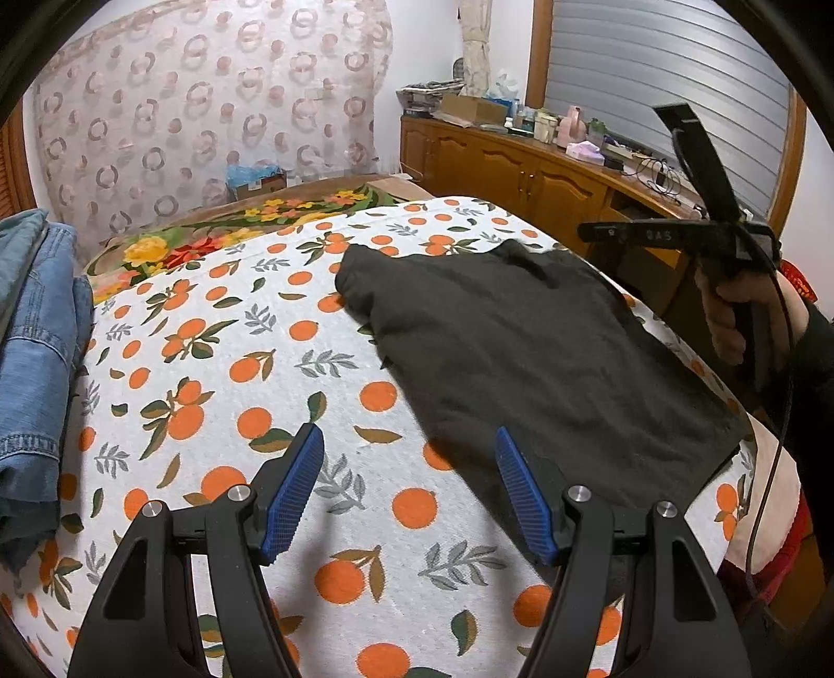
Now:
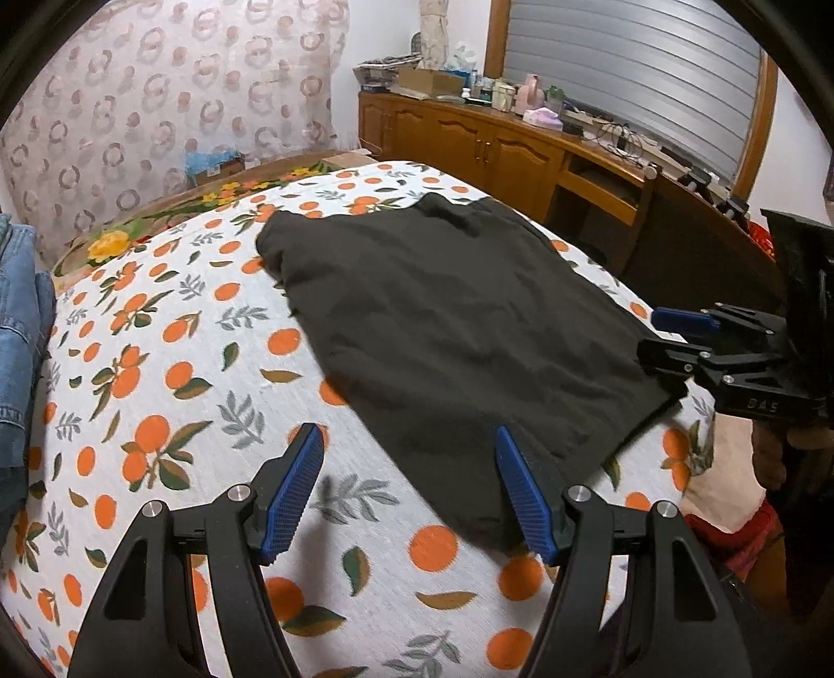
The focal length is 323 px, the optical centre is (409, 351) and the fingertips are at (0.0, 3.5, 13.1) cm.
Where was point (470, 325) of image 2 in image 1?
[567, 389]
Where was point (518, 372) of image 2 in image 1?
[614, 439]
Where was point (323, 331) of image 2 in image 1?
[419, 387]
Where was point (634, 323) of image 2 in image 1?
[697, 383]
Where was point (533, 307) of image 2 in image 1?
[619, 371]
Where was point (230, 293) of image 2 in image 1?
[307, 333]
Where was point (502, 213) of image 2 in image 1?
[577, 264]
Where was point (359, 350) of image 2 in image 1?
[461, 411]
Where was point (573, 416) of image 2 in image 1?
[663, 483]
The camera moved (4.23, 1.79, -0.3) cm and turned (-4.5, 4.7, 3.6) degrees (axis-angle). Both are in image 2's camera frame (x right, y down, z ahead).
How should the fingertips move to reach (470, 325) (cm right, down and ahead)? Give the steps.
Match in image 1: (567, 389)
Lens distortion: too large to triangulate
Depth ~ 17.7 cm
Right of the camera = (x - centre x) * depth / focal length = (470 - 409) * 17.7 / 323 = 3.3 cm
Down from the camera = (y - centre y) * depth / focal length = (325 - 351) * 17.7 / 323 = -1.4 cm
From the fingertips = (right, down, depth) - fingertips = (3.3, -1.4, 17.7) - (0.0, 3.5, 13.1) = (3.3, -4.9, 4.6) cm
Between the fingers? no
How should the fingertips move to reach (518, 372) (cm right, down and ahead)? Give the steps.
Match in image 1: (614, 439)
Lens distortion: too large to triangulate
Depth ~ 15.8 cm
Right of the camera ~ 5.6 cm
Down from the camera ~ 1.1 cm
From the fingertips = (right, down, depth) - fingertips = (5.6, 1.1, 15.8) - (0.0, 3.5, 13.1) = (5.6, -2.4, 2.7) cm
Between the fingers? no
